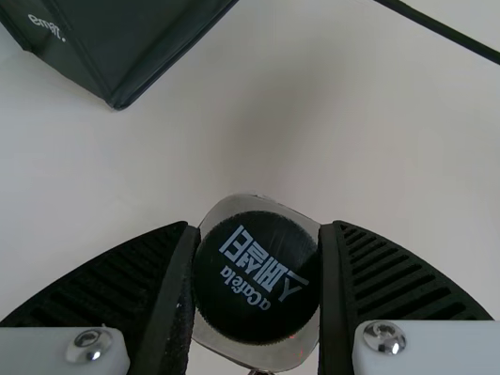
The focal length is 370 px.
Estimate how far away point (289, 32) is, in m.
0.395
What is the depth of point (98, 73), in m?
0.318
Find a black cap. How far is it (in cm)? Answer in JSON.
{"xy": [257, 259], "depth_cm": 10.8}
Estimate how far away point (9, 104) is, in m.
0.346
